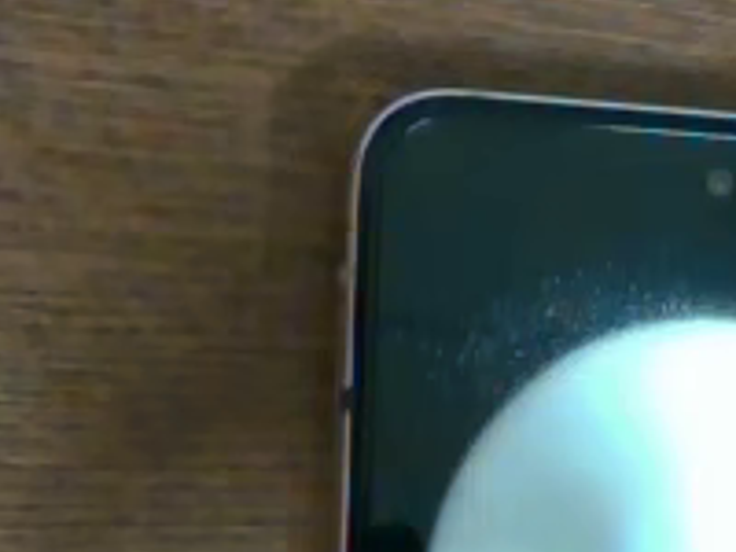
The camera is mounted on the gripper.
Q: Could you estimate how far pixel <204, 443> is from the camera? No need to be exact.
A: The depth is 12 cm.
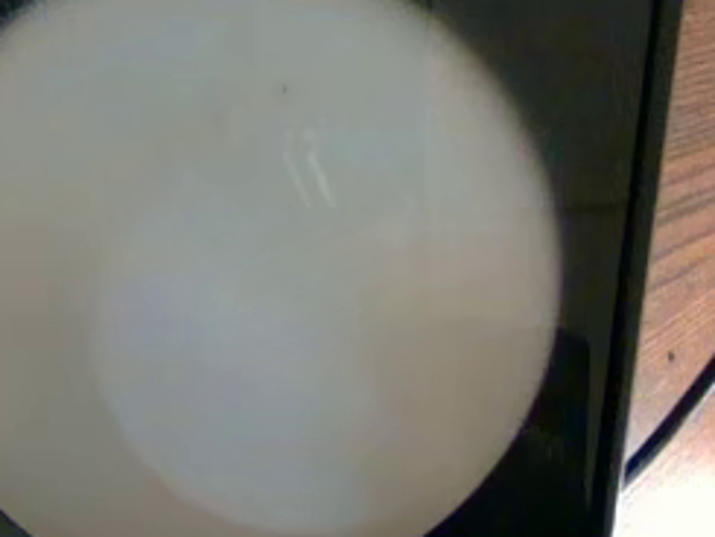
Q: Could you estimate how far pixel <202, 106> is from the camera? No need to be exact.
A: The depth is 8 cm.
